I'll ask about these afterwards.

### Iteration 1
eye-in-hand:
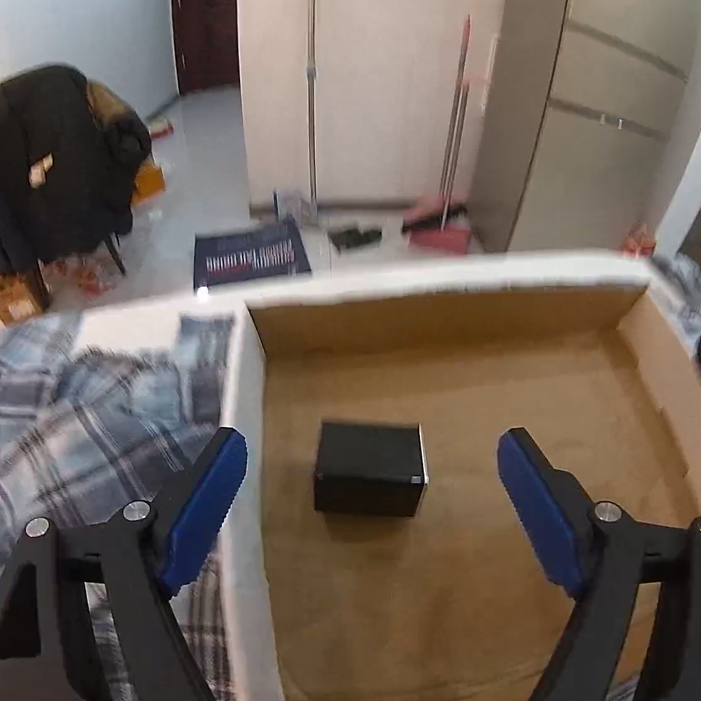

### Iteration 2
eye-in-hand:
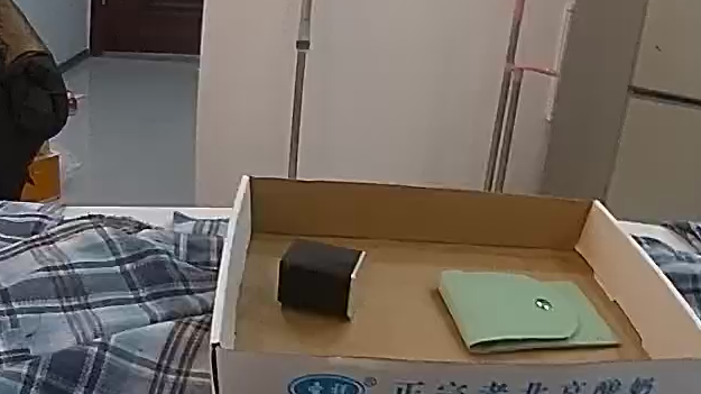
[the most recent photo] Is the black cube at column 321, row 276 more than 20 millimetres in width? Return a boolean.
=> true
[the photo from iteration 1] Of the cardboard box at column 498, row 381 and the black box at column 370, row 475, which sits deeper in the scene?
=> cardboard box
